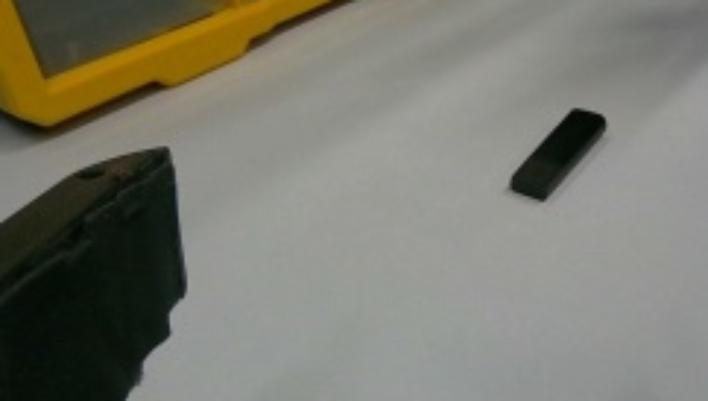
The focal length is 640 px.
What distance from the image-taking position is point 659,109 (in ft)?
0.95

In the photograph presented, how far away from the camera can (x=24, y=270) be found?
7.2cm

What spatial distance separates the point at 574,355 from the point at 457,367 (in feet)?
0.11

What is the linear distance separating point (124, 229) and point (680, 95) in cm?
29.2

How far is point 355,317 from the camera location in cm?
20.5

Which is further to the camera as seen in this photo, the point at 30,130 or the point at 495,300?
the point at 30,130

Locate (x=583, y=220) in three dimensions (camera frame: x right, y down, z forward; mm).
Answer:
(86, 8, 229)

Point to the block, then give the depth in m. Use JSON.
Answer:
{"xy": [560, 153], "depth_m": 0.254}

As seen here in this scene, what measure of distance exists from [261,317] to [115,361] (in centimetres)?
12.5

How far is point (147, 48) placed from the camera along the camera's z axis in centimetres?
34.2

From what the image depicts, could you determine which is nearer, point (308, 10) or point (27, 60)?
point (27, 60)

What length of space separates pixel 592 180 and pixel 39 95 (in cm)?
25.2

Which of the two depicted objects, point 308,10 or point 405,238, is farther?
point 308,10

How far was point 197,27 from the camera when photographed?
360mm

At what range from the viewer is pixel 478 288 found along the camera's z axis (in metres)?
0.21

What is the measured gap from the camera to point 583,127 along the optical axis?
0.27m

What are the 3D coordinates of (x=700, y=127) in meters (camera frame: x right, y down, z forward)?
(0.159, -0.033, 0.272)

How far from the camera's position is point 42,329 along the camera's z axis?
7.3 cm
